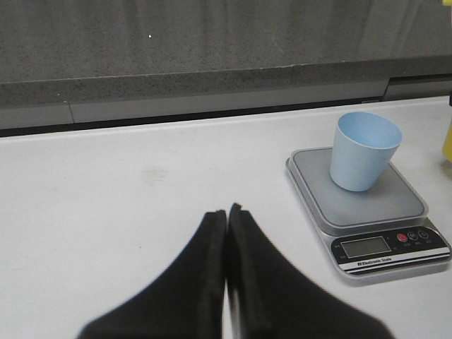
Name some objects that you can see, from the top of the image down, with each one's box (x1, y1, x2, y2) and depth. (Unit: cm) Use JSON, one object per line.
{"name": "light blue cup", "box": [330, 112, 402, 191], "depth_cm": 45.9}
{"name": "gray electronic scale", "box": [287, 148, 451, 283], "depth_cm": 42.2}

